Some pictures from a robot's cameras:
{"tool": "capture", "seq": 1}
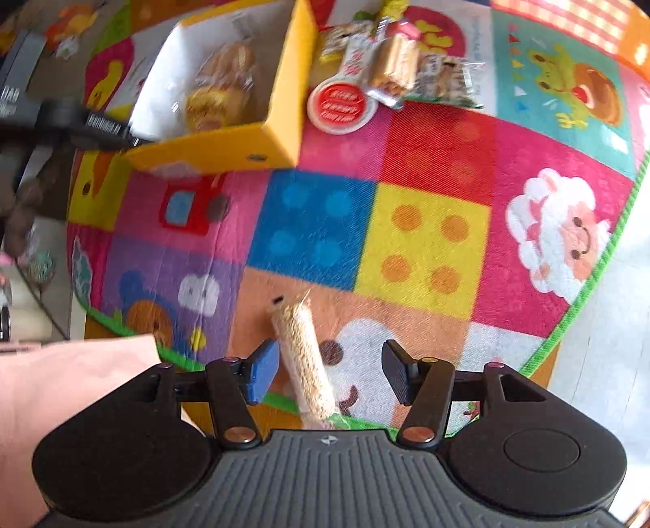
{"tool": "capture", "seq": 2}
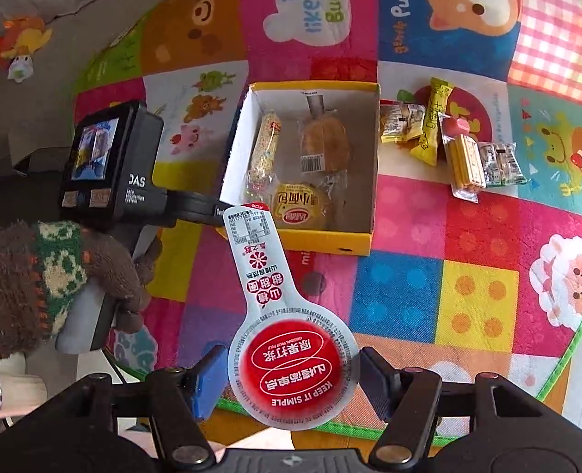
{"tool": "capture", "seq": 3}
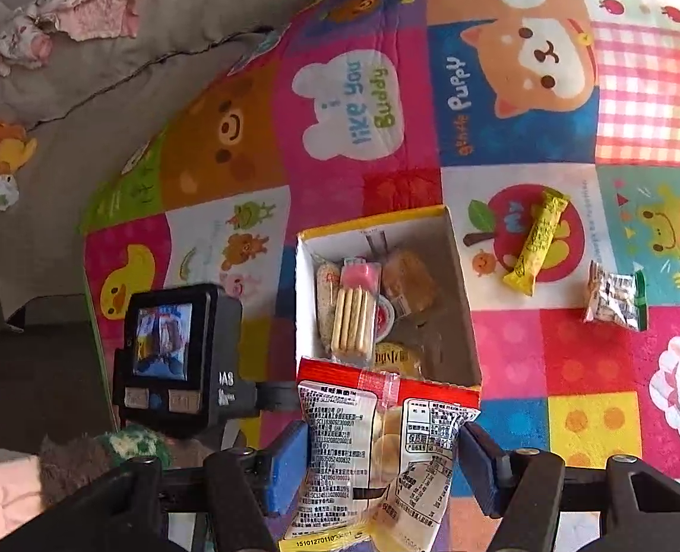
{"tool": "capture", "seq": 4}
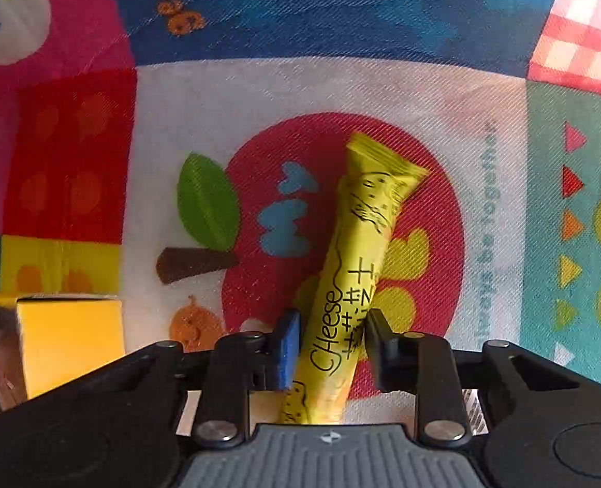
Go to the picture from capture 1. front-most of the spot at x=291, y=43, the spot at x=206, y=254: The spot at x=291, y=43
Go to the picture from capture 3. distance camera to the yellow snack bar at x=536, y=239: 445 millimeters
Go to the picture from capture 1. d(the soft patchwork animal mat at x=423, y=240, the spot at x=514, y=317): 100 millimeters
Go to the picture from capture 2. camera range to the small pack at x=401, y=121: 407 millimeters
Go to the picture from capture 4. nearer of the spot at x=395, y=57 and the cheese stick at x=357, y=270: The cheese stick at x=357, y=270
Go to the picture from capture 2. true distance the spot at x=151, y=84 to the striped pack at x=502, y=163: 565 millimeters
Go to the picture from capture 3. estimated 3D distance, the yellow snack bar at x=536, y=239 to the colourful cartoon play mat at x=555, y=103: 166 millimeters
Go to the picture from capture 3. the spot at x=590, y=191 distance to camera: 471 millimeters
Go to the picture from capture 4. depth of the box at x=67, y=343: 133 millimeters
